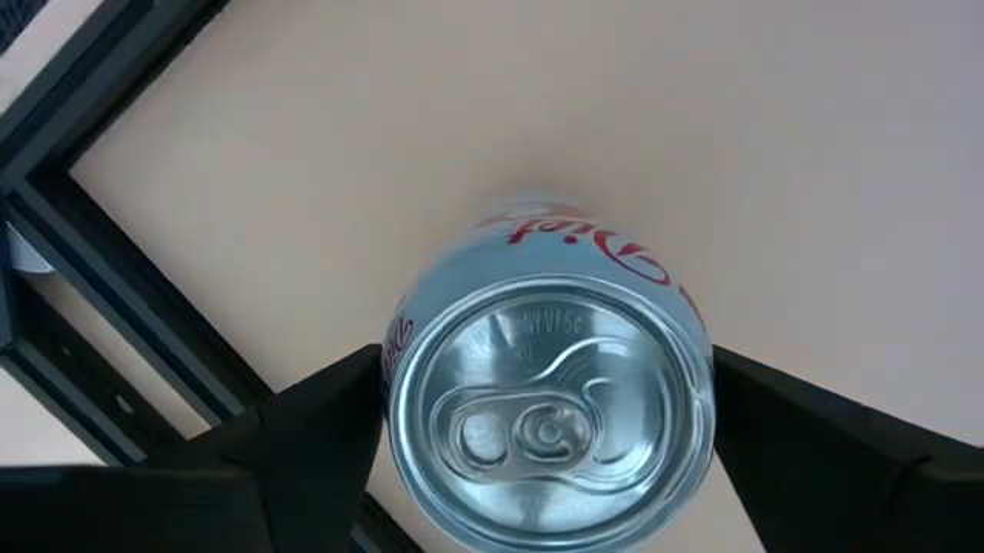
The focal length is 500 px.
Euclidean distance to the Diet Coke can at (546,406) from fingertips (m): 0.03
